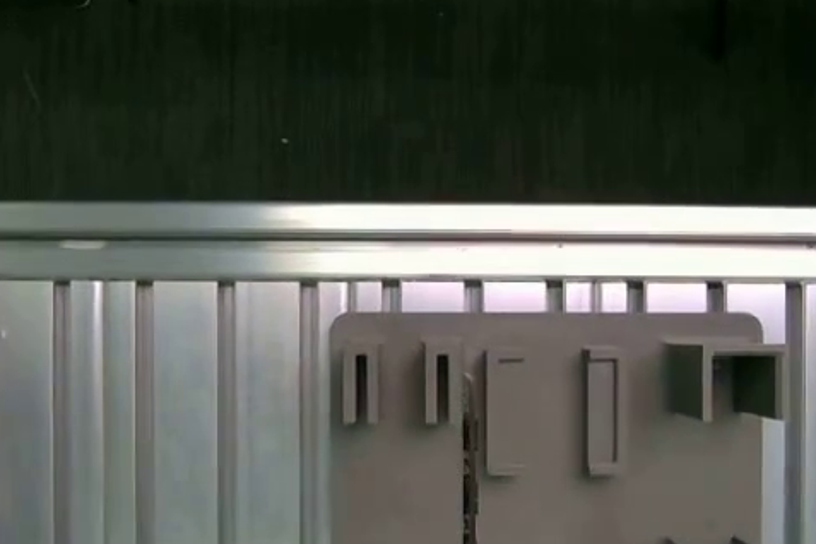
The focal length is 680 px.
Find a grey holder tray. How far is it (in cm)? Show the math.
Pixel: (621, 419)
Opposite edges: (334, 509), (760, 509)
Span in pixels = 760 - 334 = 426 px
Physical span ≈ 20.4 cm
Distance = focal length · physical span / span in pixels = 680 · 20.4 / 426 = 32.6 cm
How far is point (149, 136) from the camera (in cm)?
112.2
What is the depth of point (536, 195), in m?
1.129
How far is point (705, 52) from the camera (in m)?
1.137
